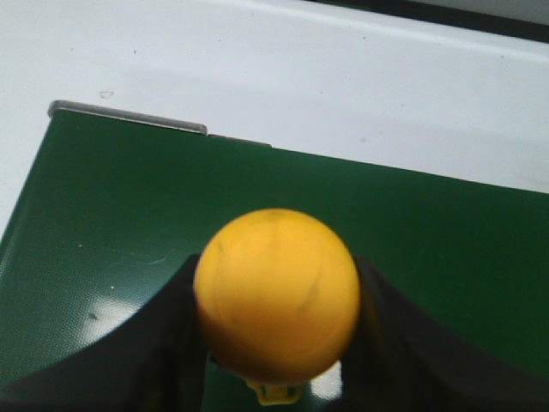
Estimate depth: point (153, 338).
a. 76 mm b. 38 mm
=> a
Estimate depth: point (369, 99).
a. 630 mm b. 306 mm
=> b
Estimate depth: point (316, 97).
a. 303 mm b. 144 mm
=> a
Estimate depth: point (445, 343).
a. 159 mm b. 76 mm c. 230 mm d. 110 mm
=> b
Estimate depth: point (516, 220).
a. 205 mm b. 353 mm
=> a
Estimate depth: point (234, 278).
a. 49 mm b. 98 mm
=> b
